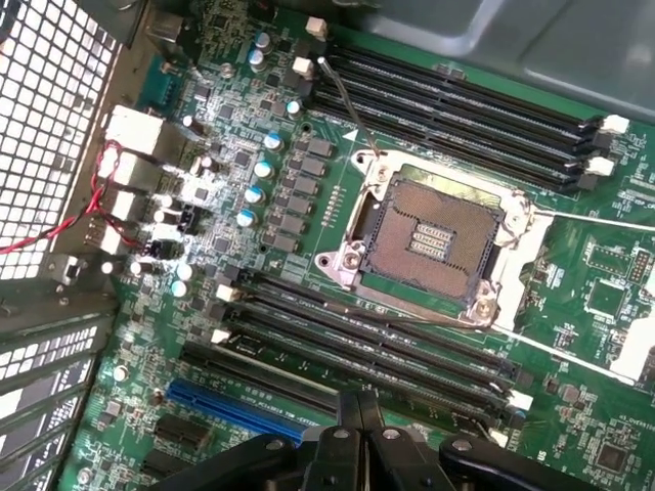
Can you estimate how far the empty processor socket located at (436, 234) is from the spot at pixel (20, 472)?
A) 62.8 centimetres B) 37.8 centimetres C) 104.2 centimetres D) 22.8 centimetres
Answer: D) 22.8 centimetres
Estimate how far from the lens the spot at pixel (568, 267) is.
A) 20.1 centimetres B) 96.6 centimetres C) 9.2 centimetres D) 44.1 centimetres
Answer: A) 20.1 centimetres
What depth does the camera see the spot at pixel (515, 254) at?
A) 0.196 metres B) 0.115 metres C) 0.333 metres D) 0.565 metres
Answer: A) 0.196 metres
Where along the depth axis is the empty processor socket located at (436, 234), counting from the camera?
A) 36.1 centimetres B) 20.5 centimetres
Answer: B) 20.5 centimetres
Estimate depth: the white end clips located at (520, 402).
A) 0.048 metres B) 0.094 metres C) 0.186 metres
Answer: C) 0.186 metres
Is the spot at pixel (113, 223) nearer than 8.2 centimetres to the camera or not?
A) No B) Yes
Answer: A) No
